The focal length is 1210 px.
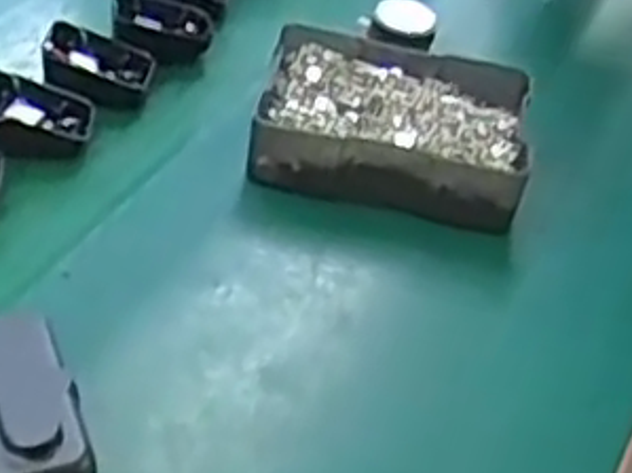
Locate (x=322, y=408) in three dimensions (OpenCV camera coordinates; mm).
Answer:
(3, 85, 600)

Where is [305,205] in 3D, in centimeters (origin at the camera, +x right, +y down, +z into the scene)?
(-0.6, -1.8, 70.6)

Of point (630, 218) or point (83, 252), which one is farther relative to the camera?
point (630, 218)

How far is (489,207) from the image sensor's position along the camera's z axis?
2.317 ft

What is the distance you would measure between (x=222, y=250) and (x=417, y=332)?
0.12m

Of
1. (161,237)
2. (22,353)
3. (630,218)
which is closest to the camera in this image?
(22,353)

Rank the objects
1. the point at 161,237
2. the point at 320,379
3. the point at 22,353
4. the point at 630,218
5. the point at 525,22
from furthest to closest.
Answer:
the point at 525,22 → the point at 630,218 → the point at 161,237 → the point at 320,379 → the point at 22,353

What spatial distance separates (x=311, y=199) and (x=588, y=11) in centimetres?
30.2

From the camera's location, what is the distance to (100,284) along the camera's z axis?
2.046 feet

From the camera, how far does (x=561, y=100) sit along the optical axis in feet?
2.71

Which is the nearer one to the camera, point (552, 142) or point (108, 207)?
point (108, 207)

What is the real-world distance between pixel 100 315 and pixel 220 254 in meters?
0.09

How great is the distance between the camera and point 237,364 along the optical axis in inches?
23.75

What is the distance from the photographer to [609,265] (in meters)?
0.72

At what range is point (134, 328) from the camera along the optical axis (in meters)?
0.59

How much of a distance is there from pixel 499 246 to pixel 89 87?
0.888 ft

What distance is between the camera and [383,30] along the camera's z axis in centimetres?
81.3

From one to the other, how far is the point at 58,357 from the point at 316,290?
153mm

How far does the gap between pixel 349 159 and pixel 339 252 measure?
0.06m

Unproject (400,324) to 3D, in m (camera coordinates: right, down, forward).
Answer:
(0.045, 0.047, 0.651)

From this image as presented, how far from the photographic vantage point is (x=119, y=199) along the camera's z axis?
2.297 feet

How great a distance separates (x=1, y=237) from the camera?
2.165 ft
